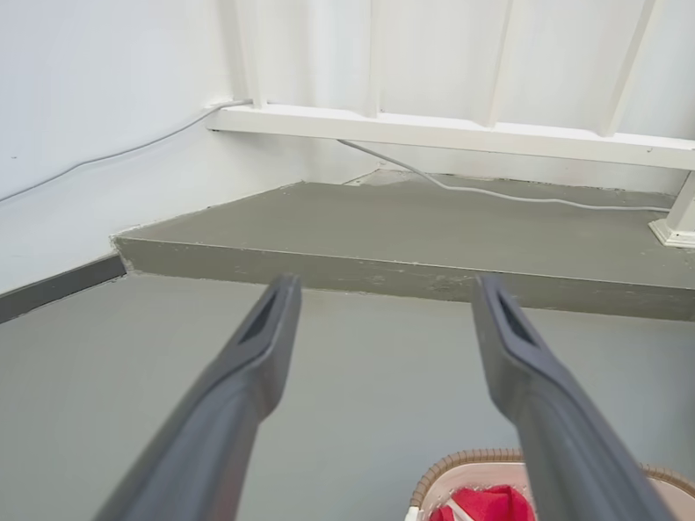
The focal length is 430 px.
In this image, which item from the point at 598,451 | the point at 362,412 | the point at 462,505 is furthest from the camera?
the point at 362,412

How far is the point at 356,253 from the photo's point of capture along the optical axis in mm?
732

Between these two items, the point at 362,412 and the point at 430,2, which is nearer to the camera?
the point at 362,412

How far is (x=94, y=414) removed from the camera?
57.9cm

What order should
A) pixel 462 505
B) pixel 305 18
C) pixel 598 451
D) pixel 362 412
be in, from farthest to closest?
pixel 305 18
pixel 362 412
pixel 462 505
pixel 598 451

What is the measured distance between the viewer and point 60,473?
1.692ft

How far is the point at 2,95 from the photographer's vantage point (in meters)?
0.56

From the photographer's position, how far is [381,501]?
487 mm

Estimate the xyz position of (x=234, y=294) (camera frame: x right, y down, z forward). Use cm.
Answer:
(-19.6, 5.9, 76.0)

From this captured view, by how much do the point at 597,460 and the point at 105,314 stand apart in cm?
79.0

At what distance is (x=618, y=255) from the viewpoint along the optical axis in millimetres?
736

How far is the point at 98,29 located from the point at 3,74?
13.2 centimetres

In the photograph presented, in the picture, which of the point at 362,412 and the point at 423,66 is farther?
the point at 423,66

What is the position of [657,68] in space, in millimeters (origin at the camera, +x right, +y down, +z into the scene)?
(623, -387, 815)

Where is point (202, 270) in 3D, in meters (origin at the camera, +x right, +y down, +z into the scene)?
(-0.256, 0.017, 0.777)

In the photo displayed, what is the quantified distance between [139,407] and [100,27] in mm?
515

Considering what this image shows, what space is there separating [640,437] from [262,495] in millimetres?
490

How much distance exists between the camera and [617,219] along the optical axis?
83.2 cm

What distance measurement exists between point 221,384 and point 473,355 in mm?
625

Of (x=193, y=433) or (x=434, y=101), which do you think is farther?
(x=434, y=101)

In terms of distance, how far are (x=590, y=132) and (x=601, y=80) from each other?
24.9 centimetres

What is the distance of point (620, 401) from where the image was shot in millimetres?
582

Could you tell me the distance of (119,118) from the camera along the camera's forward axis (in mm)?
659
